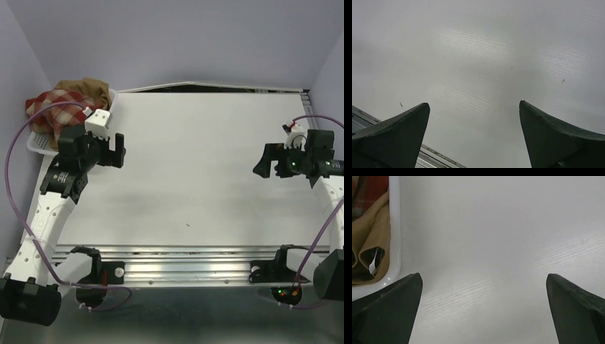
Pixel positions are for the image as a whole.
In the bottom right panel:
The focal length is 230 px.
Give the distance from the end effector fingertips to the tan-brown skirt at (364, 240). Use a full sentence. The gap between the jaw tips and the tan-brown skirt at (364, 240) is about 21.6 cm.
